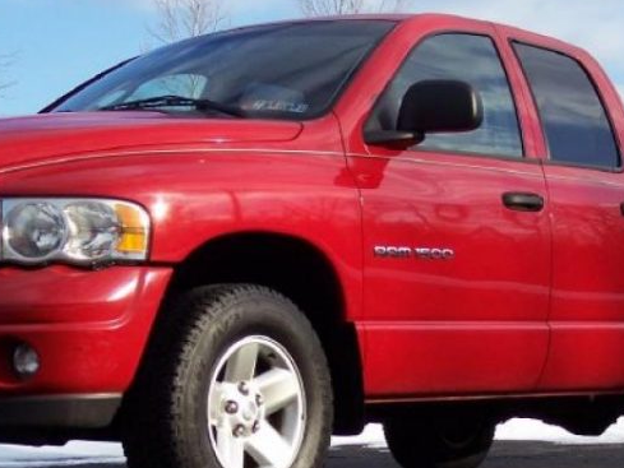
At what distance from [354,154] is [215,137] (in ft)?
2.11

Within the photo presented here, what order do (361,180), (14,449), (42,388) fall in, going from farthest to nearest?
(14,449) > (361,180) > (42,388)

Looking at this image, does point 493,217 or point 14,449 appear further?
point 14,449

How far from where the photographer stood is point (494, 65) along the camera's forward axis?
712 centimetres

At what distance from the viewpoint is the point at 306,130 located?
19.5 feet

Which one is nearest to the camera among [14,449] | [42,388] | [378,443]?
[42,388]

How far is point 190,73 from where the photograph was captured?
669cm

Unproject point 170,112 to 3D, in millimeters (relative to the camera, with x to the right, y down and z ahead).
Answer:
(-543, -464, 6184)

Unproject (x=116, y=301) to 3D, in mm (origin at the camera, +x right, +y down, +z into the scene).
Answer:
(-620, 215, 5098)

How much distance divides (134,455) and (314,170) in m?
1.26

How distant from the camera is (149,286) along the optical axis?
5.21 metres

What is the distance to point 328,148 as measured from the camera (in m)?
5.94

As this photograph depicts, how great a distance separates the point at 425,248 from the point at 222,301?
3.67 feet

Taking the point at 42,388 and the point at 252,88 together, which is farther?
the point at 252,88

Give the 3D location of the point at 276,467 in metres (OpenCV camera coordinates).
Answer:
(-0.12, 0.80, 5.49)

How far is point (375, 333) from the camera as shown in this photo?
19.6 ft

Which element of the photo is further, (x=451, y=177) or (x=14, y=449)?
(x=14, y=449)

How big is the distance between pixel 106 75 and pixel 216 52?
785 millimetres

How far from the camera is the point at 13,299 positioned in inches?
198

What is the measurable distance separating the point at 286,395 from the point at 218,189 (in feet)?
2.49

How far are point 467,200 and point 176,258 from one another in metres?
1.57

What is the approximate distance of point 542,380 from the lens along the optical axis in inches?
269

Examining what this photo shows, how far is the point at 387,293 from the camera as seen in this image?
603 centimetres
